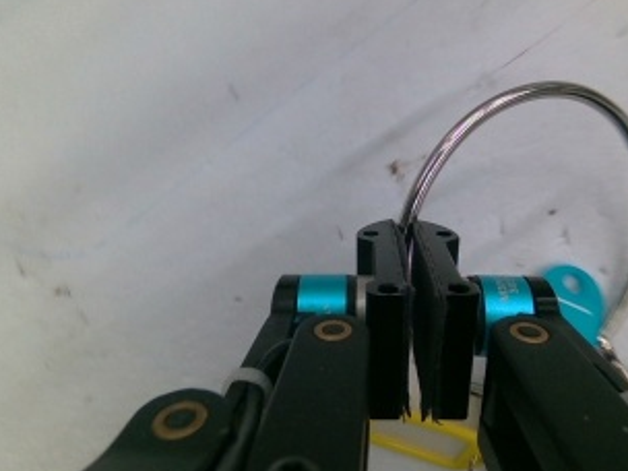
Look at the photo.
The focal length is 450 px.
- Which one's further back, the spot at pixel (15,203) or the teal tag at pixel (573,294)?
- The spot at pixel (15,203).
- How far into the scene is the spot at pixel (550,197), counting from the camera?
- 140 mm.
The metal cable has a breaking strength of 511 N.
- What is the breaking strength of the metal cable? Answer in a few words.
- 511 N
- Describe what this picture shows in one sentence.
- A black gripper with teal cylindrical parts is closed on a curved metal cable above a scuffed white surface, with a teal tag and a yellow object nearby.
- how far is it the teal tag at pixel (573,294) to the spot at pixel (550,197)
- 32 mm.
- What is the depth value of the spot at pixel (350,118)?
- 147 mm.
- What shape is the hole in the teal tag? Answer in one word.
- Round
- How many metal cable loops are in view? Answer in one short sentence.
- There is one metal cable loop.
